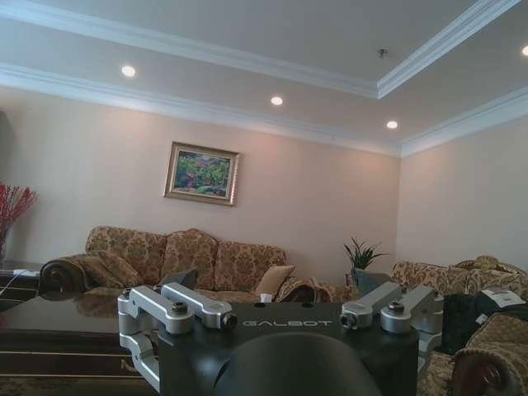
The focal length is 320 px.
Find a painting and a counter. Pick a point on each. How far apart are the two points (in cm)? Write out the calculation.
Painting: pixel (202, 173), depth ≈ 363.1 cm
Counter: pixel (49, 331), depth ≈ 134.7 cm
Offset across the image ≈ 89.3 cm
Depth offset = 363.1 - 134.7 = 228.4 cm
Total distance = sqrt(offset across the image^2 + depth offset^2) = sqrt(89.3^2 + 228.4^2) = 245.2 cm
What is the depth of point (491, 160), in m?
2.952
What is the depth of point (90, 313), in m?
1.683
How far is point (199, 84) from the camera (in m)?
3.253
